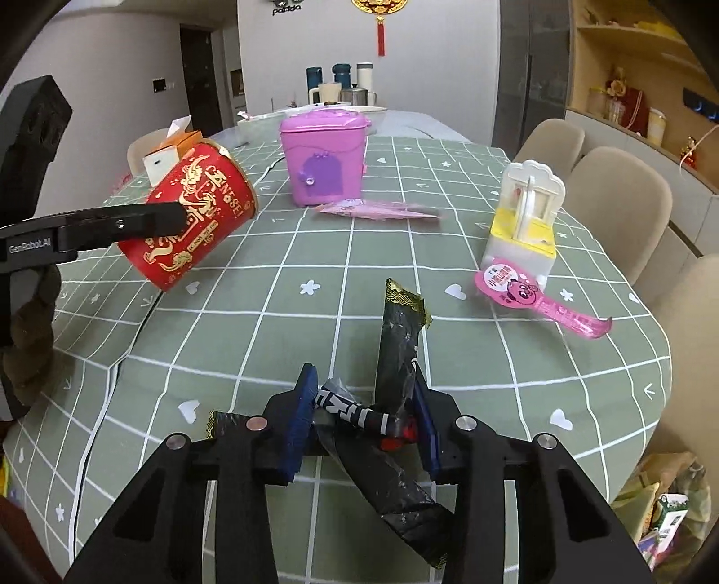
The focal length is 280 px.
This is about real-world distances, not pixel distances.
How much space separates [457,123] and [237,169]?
2041mm

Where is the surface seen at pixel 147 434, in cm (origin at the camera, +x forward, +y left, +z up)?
(10.6, 11.8, -7.3)

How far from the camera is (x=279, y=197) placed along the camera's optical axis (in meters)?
0.292

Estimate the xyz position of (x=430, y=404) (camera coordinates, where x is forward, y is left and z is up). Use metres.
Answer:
(0.085, -0.023, -0.034)

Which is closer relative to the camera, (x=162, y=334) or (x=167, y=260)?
(x=167, y=260)

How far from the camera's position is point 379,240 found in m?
0.221

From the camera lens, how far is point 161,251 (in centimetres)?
12.3

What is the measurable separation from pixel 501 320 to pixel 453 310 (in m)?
0.033

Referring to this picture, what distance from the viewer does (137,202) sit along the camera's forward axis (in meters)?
0.366

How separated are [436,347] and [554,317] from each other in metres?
0.076

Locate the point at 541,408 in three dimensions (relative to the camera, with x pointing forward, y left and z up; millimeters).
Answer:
(115, -95, -56)

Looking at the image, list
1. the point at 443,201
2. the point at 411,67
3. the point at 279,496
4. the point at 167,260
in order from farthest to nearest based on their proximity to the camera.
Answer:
the point at 411,67 → the point at 443,201 → the point at 167,260 → the point at 279,496

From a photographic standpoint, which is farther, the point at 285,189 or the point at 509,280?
the point at 285,189

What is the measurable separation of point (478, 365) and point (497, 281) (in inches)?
2.23

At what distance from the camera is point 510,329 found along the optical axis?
15.4 centimetres

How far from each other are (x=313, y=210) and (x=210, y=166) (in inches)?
5.61

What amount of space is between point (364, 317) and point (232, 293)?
0.314ft

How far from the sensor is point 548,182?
0.555 feet

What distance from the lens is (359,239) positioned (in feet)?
0.733

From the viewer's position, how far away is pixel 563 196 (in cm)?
17.1

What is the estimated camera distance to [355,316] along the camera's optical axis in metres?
0.166

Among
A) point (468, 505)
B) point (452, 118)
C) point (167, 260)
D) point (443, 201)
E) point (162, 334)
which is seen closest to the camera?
point (468, 505)

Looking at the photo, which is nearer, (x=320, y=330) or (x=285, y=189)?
(x=320, y=330)
